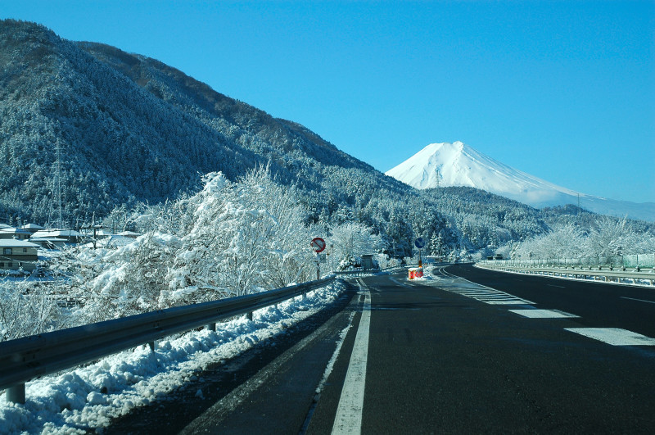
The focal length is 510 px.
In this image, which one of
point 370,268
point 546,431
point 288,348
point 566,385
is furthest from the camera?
point 370,268

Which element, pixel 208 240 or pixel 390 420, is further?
pixel 208 240

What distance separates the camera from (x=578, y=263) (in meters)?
46.2

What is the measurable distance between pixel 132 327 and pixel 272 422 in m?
2.62

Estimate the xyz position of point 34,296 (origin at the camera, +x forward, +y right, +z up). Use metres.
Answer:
(19.84, -11.49, -3.09)

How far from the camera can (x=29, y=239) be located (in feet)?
257

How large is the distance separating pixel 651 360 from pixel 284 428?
17.5 feet

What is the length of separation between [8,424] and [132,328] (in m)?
2.22

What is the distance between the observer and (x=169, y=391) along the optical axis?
18.8 feet

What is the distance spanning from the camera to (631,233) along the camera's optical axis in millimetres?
68062

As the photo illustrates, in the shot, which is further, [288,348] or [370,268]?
[370,268]

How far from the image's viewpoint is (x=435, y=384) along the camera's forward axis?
19.2ft

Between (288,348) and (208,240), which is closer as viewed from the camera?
(288,348)

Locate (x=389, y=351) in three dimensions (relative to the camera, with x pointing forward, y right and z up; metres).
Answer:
(8.16, 1.00, -2.15)

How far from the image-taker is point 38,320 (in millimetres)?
19219

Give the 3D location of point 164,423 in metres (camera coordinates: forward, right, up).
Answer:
(4.58, -1.48, -1.87)

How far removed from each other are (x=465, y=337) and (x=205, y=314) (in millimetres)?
4821

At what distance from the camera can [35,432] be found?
419cm

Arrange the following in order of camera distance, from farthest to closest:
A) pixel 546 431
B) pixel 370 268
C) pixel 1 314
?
1. pixel 370 268
2. pixel 1 314
3. pixel 546 431

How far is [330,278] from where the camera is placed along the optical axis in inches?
1065

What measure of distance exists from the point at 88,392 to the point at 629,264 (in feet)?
117

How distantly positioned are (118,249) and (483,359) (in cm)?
1136

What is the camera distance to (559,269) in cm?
4331
